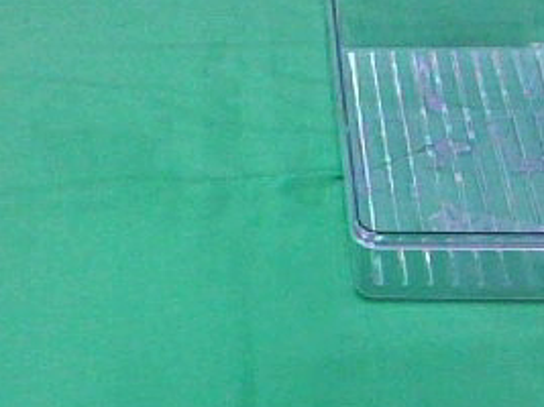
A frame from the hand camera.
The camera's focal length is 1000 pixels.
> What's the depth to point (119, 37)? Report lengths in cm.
55.9cm
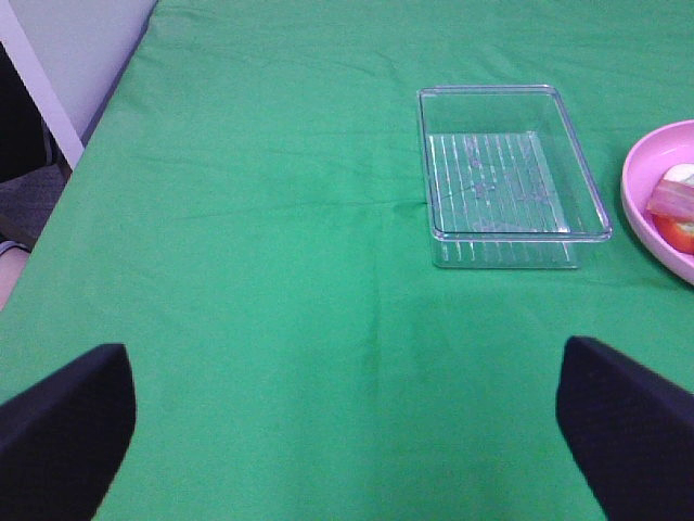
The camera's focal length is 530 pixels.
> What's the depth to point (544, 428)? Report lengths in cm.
35.7cm
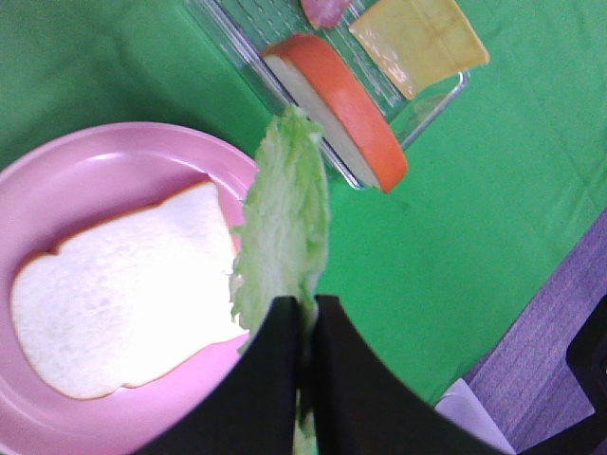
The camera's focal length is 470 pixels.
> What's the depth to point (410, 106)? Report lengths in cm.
39.1cm
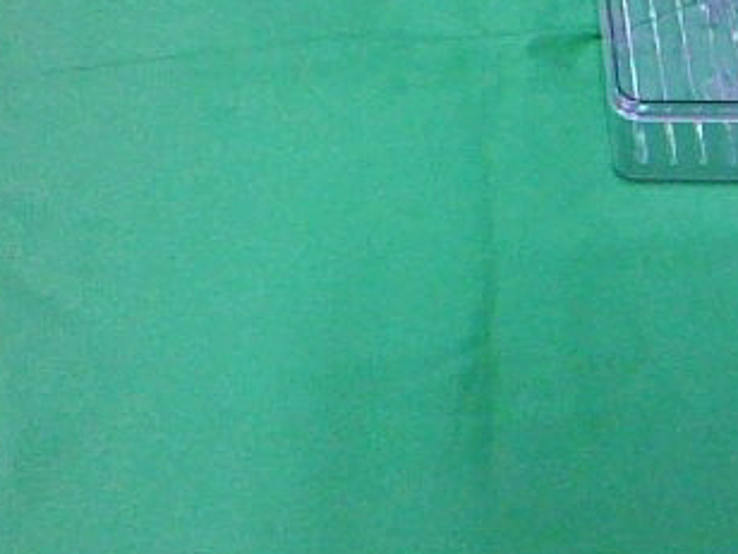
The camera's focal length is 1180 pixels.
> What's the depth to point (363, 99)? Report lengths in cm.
46.4cm
